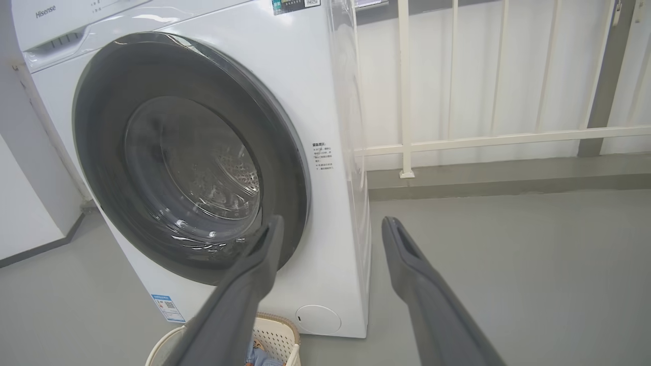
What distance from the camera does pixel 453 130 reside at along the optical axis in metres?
1.221

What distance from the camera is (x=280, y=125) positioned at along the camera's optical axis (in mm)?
362

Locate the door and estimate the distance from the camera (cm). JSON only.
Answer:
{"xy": [101, 153], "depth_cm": 48.2}

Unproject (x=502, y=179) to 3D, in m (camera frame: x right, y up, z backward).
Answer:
(0.815, 0.103, -1.127)

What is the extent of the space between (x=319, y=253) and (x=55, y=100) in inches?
23.70

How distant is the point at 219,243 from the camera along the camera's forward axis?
54.6cm

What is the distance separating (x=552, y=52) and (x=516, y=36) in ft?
0.493

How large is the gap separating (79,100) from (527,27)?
147.9 centimetres

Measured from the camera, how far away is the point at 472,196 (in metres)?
1.167

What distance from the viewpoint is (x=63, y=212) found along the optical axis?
147.6 cm

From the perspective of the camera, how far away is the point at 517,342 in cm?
54.6

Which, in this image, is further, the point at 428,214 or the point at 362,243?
the point at 428,214

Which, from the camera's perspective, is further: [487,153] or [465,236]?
[487,153]

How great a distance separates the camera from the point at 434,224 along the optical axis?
1017 mm

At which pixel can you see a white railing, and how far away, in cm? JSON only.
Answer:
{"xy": [486, 141], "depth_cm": 117.6}

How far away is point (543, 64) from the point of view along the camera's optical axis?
101.7cm

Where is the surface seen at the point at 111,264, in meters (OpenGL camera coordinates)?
(-0.994, -0.292, -1.149)

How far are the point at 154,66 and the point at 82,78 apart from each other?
15.5 centimetres

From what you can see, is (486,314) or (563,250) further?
(563,250)
